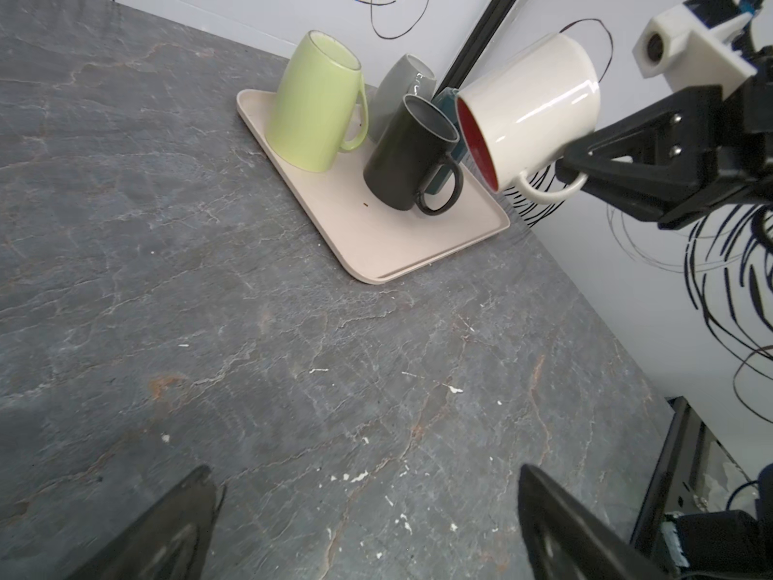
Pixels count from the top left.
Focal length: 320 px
- From the camera's view, is it false that the black mug at pixel column 409, row 154 is to the right of the gripper?
- no
- Which edge of the image, left or right, should be trimmed inward to remove the white mug at pixel column 530, row 105 while keeping the black mug at pixel column 409, row 154?
- right
- Pulled directly away from the camera, would the black mug at pixel column 409, row 154 lead the way ahead of the white mug at pixel column 530, row 105?
- yes
- For an observer way out past the black mug at pixel column 409, row 154 and the white mug at pixel column 530, row 105, facing the camera, which would be the foreground object, the white mug at pixel column 530, row 105 or the black mug at pixel column 409, row 154?
- the black mug
